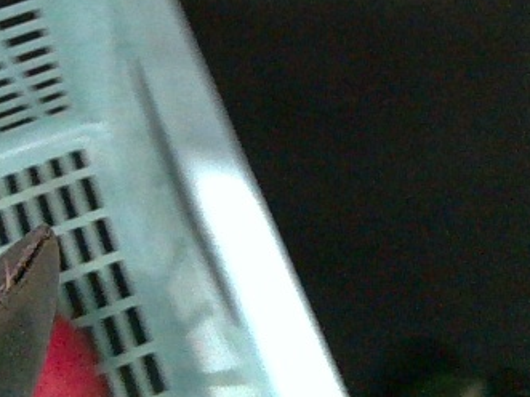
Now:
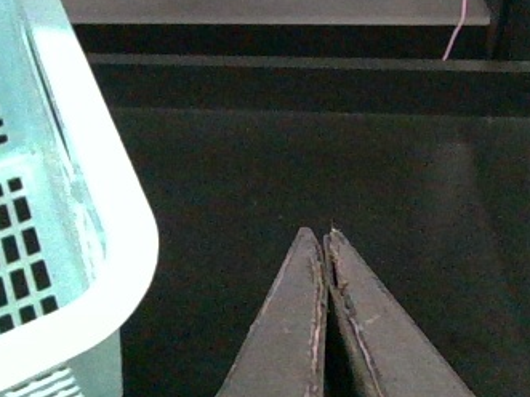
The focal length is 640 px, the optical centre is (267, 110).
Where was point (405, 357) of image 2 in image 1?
on the gripper
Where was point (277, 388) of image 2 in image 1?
on the gripper
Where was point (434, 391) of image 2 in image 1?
on the gripper
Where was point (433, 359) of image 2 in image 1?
on the gripper
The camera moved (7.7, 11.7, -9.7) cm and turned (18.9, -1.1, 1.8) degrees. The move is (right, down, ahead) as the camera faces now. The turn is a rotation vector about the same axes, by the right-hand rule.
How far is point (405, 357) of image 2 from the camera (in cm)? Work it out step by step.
Same point in image 1: it moves with the camera, so can't triangulate
Estimated depth ≈ 7.1 cm
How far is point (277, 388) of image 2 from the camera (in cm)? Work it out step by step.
Same point in image 1: it moves with the camera, so can't triangulate
Estimated depth ≈ 6.6 cm
